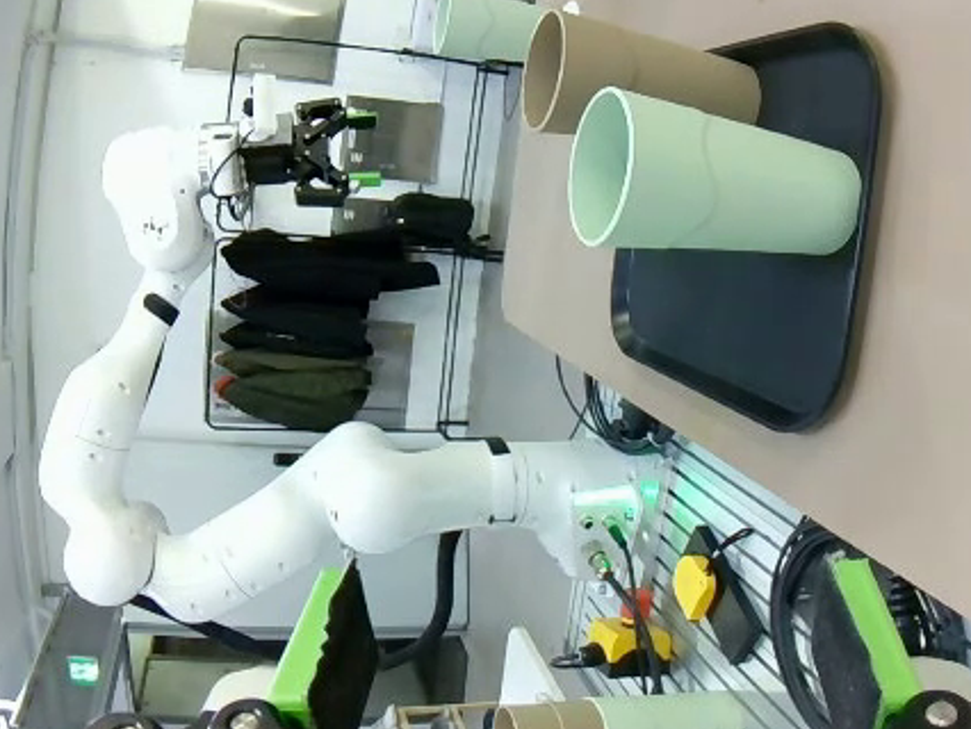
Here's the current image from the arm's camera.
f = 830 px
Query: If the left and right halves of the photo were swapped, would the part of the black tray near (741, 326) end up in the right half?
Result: no
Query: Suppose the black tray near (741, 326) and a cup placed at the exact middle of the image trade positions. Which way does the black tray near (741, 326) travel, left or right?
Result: left
